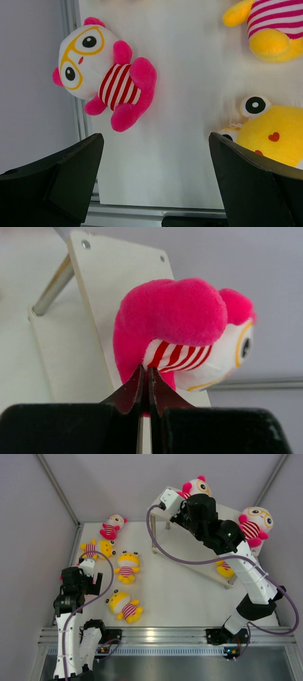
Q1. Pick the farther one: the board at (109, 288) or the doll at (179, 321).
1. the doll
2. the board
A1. 2.

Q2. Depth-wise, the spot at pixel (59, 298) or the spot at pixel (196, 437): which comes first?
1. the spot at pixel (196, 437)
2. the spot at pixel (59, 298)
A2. 1.

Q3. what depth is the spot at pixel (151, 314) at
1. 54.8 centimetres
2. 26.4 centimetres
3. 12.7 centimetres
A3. 3.

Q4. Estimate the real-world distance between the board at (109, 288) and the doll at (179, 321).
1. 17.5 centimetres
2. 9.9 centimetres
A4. 1.

